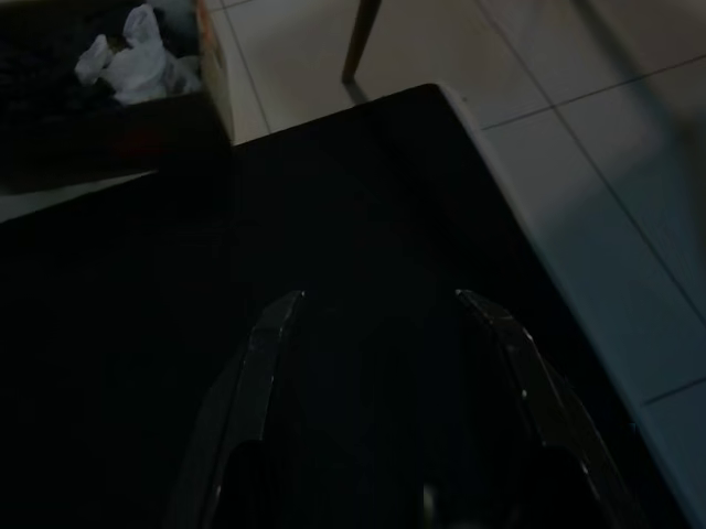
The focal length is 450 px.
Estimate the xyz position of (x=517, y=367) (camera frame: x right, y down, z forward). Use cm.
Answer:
(2.8, 1.9, 7.8)

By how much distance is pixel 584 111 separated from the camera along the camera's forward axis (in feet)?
3.048

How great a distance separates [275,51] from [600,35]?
2.448 ft

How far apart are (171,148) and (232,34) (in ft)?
1.199

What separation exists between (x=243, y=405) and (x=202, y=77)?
812mm

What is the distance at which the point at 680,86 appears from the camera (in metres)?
0.953

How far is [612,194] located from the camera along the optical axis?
0.856 m

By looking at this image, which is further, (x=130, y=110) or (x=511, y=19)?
(x=511, y=19)

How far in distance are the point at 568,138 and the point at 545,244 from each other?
25.7cm

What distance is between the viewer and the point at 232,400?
0.073 metres

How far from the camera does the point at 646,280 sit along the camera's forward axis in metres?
0.784

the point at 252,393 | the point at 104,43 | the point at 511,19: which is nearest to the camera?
the point at 252,393

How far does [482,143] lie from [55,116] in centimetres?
78.6

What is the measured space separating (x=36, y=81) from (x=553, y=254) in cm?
93.2

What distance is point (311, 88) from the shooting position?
0.964 m

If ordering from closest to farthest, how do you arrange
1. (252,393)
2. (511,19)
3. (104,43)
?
(252,393) → (104,43) → (511,19)

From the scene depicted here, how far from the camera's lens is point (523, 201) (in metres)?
0.847

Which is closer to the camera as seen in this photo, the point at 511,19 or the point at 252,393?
the point at 252,393

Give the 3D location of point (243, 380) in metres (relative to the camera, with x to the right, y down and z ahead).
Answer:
(-0.020, 0.020, 0.077)

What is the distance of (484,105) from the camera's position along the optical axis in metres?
0.940

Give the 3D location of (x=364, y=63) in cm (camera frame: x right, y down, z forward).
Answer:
(1.6, -44.4, 98.9)

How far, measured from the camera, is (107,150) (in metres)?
0.839

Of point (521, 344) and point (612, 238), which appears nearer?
point (521, 344)
